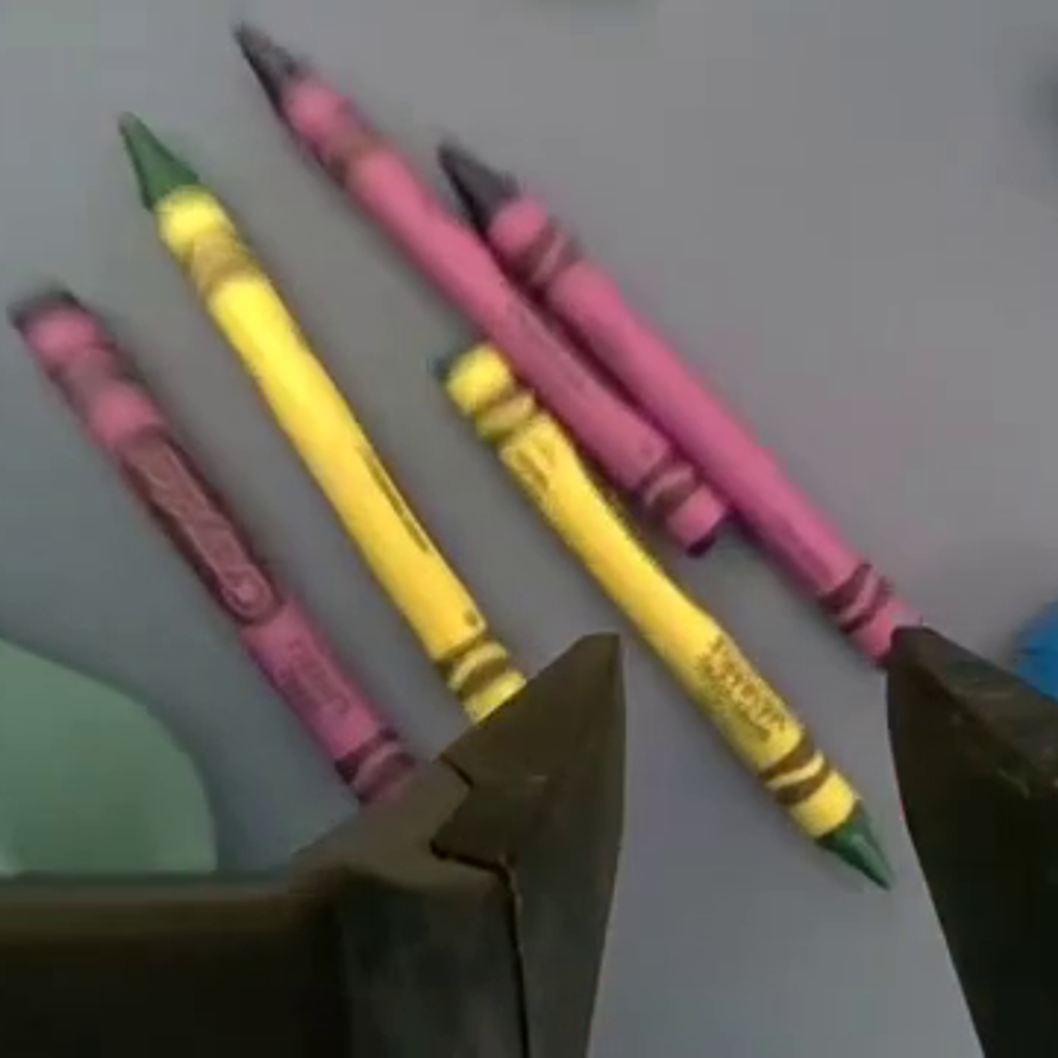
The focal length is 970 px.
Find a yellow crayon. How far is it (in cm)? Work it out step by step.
Position in the image: (650, 612)
Edge pixels: (455, 357), (889, 884)
Span in pixels = √((889 - 455)² + (884 - 357)²) = 683 px
Real span ≈ 9.1 cm
Depth = focal length × real span / span in pixels = 970 × 9.1 / 683 = 12.9 cm
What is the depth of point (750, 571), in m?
0.131
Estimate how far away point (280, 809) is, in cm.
12.4
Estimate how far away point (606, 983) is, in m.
0.129
